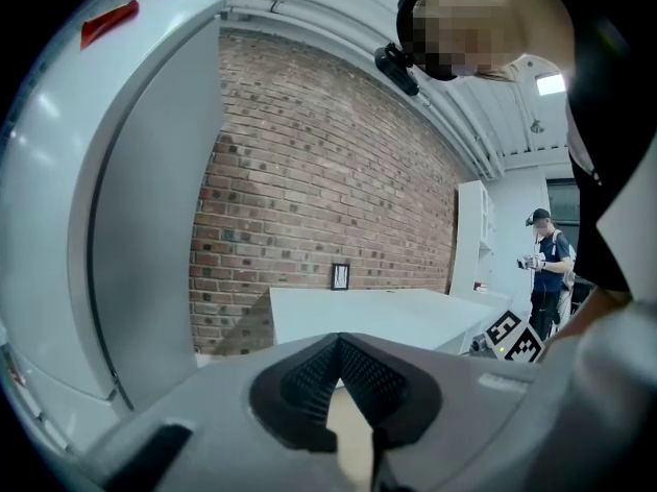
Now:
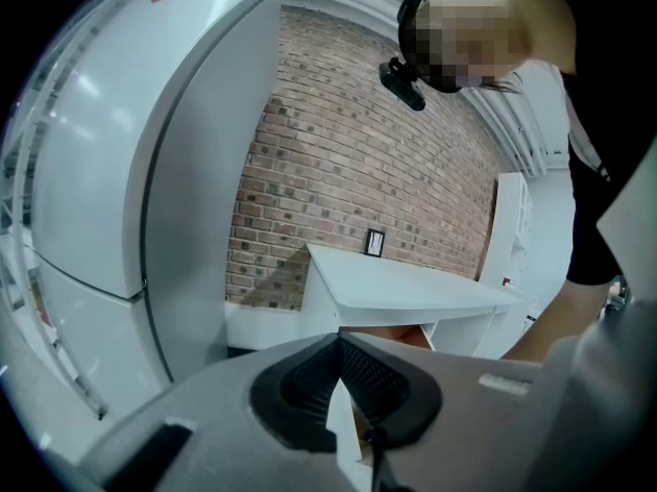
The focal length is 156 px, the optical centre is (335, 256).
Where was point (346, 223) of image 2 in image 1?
[309, 261]
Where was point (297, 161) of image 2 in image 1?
[251, 203]
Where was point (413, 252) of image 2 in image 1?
[381, 277]
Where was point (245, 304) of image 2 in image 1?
[216, 355]
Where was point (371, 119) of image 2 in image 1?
[326, 149]
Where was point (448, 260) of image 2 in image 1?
[417, 276]
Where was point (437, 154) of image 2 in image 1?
[395, 177]
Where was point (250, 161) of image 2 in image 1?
[202, 207]
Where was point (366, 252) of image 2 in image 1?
[333, 287]
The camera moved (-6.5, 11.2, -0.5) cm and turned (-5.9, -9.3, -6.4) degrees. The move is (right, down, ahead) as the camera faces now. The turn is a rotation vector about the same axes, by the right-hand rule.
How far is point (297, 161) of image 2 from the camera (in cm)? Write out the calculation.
Match in image 1: (251, 203)
Lens distortion: too large to triangulate
Estimated depth ~ 68.9 cm
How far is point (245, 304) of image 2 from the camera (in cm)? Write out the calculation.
Match in image 1: (216, 355)
Lens distortion: too large to triangulate
Estimated depth ~ 76.4 cm
